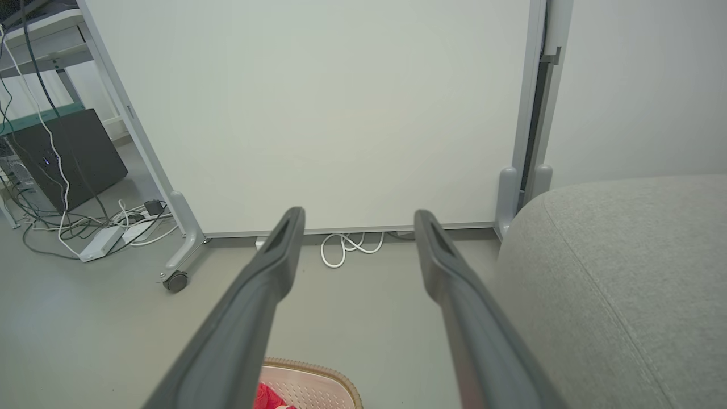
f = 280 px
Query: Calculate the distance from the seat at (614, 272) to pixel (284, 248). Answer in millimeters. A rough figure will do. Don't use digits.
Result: three hundred thirteen millimetres
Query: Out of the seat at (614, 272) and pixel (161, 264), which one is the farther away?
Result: pixel (161, 264)
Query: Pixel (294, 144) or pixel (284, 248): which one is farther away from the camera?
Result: pixel (294, 144)
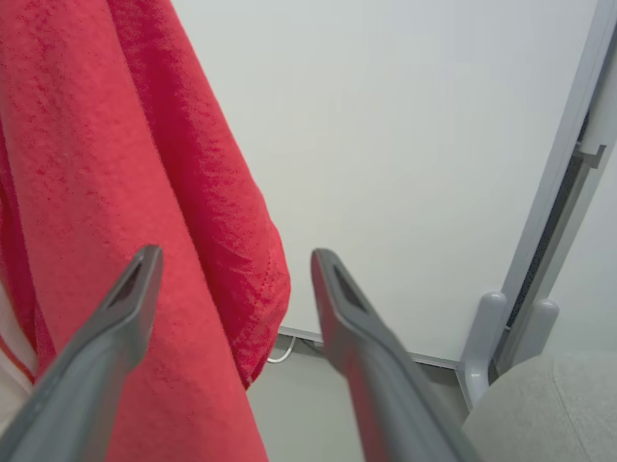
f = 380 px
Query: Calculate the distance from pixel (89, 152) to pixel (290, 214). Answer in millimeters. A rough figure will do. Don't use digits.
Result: five hundred eighty-seven millimetres
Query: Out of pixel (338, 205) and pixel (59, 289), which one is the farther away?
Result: pixel (338, 205)
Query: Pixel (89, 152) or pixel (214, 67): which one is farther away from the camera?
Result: pixel (214, 67)
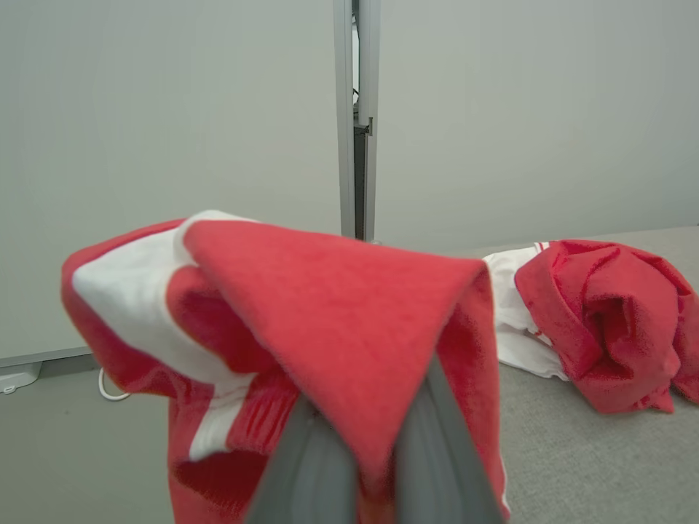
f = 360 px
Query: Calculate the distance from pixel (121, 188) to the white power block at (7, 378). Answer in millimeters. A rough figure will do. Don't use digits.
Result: four hundred ninety-six millimetres
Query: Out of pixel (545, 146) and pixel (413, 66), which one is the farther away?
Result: pixel (545, 146)
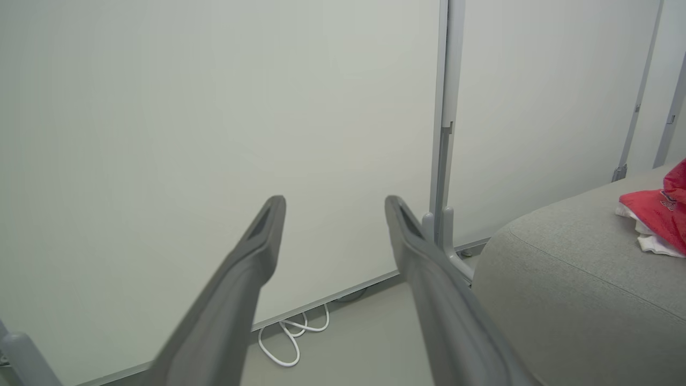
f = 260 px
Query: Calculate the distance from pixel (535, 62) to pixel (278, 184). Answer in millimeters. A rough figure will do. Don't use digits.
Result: eight hundred thirty-six millimetres
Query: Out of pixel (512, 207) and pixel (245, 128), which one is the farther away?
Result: pixel (512, 207)
